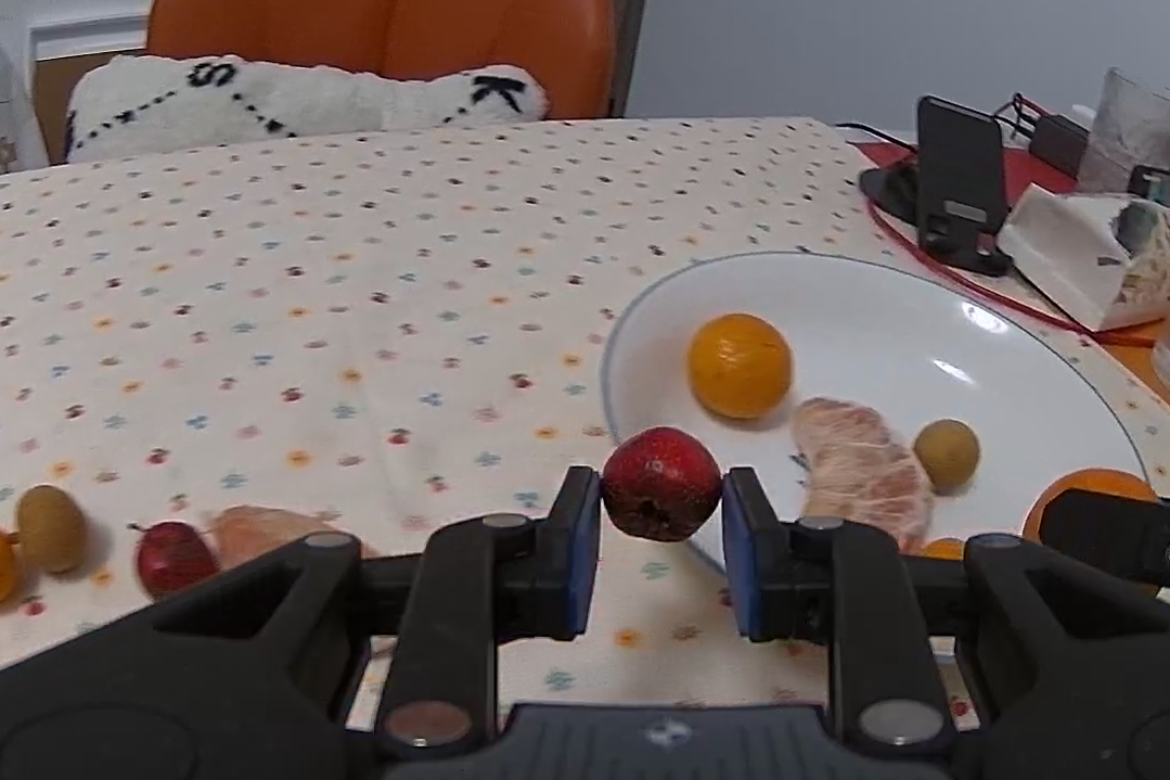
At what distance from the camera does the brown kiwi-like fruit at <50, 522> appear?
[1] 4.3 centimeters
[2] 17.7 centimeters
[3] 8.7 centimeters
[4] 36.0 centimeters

2

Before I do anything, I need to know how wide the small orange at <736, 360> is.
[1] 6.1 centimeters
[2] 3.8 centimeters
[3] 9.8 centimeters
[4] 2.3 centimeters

2

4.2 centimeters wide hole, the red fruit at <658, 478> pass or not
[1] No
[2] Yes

2

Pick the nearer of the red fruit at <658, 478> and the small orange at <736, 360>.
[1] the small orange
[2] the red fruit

2

